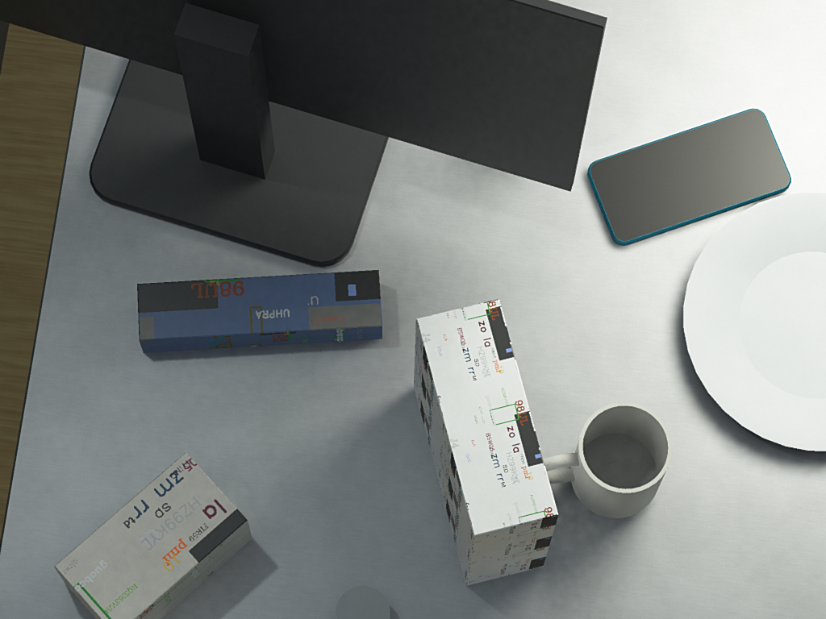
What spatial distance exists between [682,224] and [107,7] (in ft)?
1.631

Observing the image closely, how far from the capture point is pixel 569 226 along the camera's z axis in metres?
2.158

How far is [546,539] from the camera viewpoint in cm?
197.2

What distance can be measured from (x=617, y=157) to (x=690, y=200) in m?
0.068

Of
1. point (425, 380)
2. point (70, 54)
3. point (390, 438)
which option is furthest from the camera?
point (70, 54)

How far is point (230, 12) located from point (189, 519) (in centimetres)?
38.6

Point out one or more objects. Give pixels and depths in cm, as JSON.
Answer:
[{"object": "monitor", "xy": [329, 67], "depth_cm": 194.4}]

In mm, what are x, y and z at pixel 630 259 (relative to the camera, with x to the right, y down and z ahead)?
(173, -40, 2150)

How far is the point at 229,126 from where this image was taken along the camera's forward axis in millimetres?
2057

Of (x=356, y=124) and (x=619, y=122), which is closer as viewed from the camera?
(x=356, y=124)

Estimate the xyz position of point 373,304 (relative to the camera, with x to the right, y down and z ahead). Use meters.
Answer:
(-0.031, -0.004, 2.098)

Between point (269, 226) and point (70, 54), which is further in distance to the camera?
point (70, 54)

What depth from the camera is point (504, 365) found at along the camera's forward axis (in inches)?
75.60

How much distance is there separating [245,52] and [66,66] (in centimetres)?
120.2

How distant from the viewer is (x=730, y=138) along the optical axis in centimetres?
217.0

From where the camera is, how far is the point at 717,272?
213.4 cm

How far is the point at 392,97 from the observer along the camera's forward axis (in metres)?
1.963

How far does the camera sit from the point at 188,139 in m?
2.165
